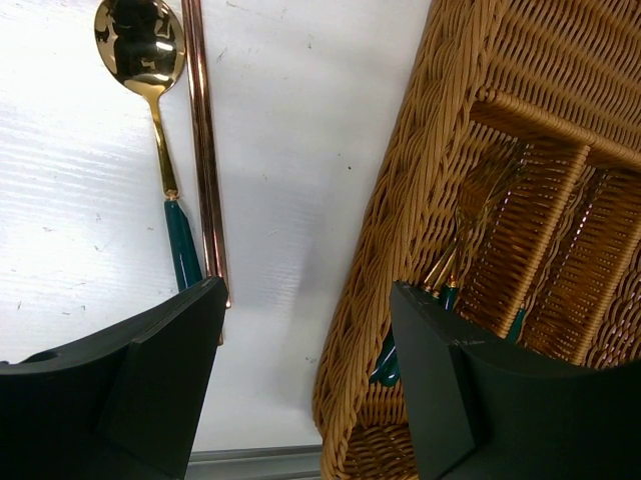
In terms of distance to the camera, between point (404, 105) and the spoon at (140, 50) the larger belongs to point (404, 105).
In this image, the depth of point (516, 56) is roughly 26 cm.
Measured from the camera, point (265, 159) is 23 cm away.
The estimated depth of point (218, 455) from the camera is 30 cm.
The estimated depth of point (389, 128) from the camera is 25 cm.
